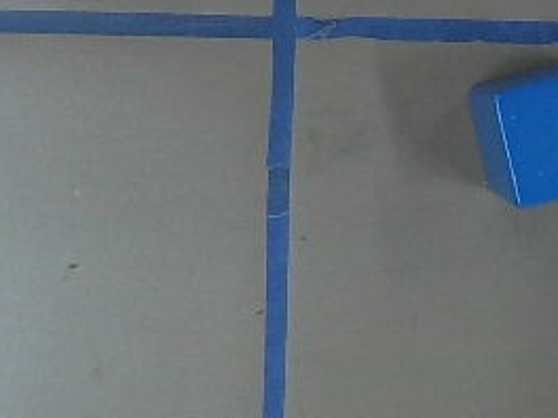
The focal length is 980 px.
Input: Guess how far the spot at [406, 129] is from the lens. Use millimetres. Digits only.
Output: 443
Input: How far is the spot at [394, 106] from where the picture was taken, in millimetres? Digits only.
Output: 441
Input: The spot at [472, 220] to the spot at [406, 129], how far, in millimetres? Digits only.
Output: 52
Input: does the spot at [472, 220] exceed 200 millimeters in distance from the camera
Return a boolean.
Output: True
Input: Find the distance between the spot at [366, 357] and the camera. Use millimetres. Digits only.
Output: 460
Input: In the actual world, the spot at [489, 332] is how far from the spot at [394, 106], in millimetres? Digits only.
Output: 116
